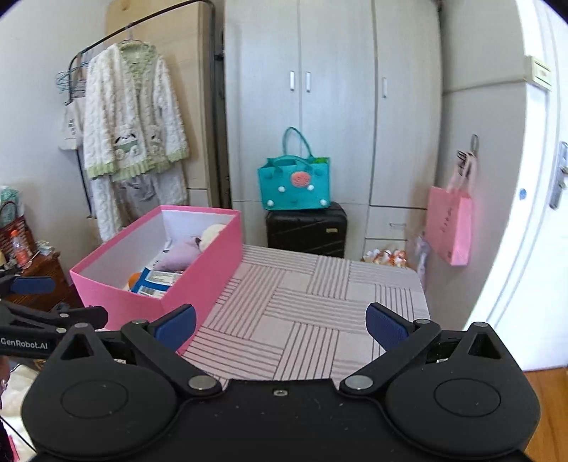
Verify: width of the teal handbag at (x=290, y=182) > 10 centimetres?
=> yes
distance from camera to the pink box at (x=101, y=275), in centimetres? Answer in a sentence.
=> Along the camera's viewing axis, the pink box at (x=101, y=275) is 39.8 centimetres out.
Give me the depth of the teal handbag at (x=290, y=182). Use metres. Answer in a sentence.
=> The camera is separated from the teal handbag at (x=290, y=182) by 1.075 metres.
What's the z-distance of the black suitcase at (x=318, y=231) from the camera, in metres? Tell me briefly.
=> The black suitcase at (x=318, y=231) sits 1.123 metres from the camera.
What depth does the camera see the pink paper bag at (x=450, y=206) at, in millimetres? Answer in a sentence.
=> The pink paper bag at (x=450, y=206) lies at roughly 876 millimetres from the camera.
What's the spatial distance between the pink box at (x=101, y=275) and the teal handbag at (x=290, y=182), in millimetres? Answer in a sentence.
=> The estimated distance from the teal handbag at (x=290, y=182) to the pink box at (x=101, y=275) is 834 millimetres.
